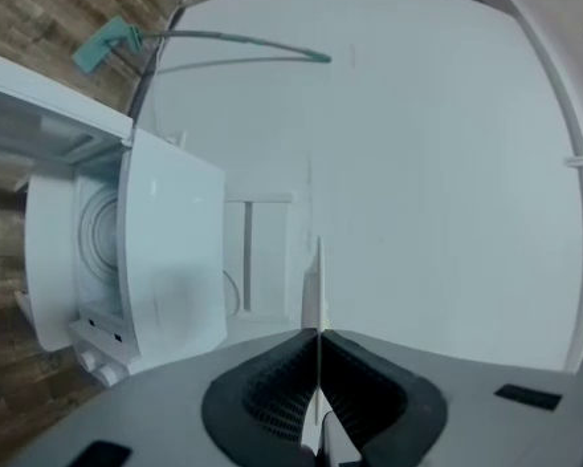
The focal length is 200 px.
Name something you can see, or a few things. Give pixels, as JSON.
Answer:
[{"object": "plate", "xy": [317, 287]}]

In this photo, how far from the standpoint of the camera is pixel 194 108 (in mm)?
656

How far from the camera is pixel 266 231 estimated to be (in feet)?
1.78

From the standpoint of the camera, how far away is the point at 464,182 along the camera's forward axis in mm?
470

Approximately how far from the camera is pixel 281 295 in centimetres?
53.4

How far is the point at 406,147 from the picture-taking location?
0.51 m

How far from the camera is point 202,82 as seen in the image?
0.66 meters

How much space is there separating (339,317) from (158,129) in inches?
37.41

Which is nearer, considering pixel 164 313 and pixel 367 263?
pixel 164 313

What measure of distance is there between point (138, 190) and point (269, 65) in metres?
0.66

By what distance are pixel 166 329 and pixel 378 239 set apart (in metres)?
0.53

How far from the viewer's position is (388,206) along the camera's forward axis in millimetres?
518

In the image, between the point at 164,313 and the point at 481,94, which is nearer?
the point at 164,313

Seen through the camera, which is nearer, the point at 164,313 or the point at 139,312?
the point at 139,312

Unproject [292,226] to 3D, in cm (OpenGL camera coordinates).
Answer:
(0.2, 2.1, -56.8)

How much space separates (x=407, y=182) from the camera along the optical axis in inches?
20.02

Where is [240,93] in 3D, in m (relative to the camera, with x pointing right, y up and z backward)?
(-0.190, 0.493, -0.622)

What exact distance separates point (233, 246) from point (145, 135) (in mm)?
356
